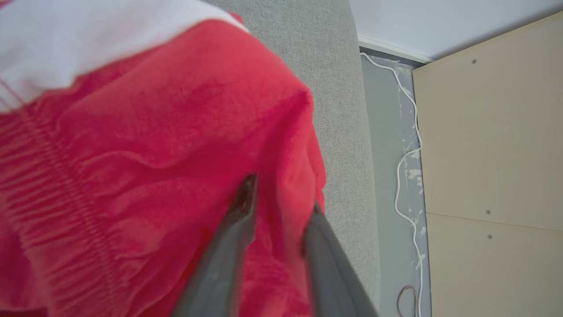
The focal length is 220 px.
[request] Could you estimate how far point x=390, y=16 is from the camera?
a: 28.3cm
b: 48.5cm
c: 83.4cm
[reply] b: 48.5cm
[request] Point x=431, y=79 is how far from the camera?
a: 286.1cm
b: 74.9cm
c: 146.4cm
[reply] b: 74.9cm
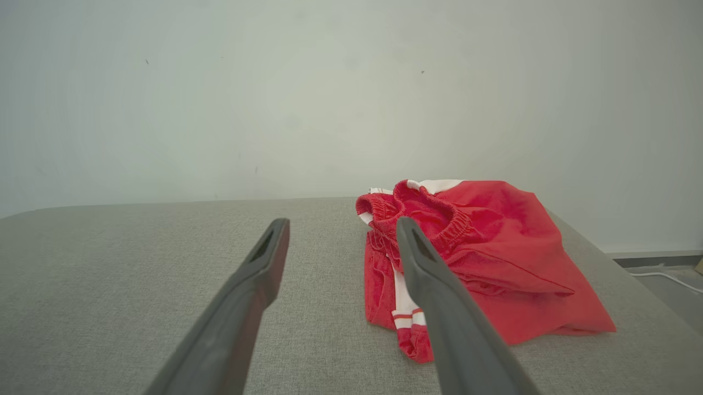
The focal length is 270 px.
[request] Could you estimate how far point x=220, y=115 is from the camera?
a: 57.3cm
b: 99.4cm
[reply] a: 57.3cm
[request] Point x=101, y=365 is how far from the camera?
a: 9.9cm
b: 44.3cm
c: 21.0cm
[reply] c: 21.0cm
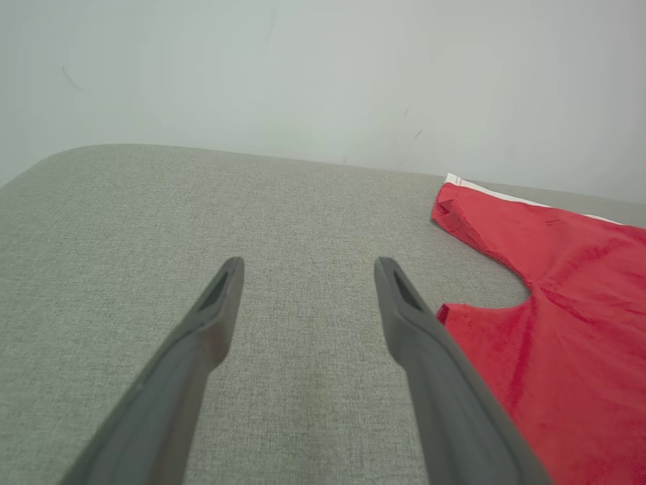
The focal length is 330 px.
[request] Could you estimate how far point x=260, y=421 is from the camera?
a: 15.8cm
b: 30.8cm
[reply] a: 15.8cm
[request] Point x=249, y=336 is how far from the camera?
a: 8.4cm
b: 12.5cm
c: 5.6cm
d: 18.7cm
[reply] d: 18.7cm
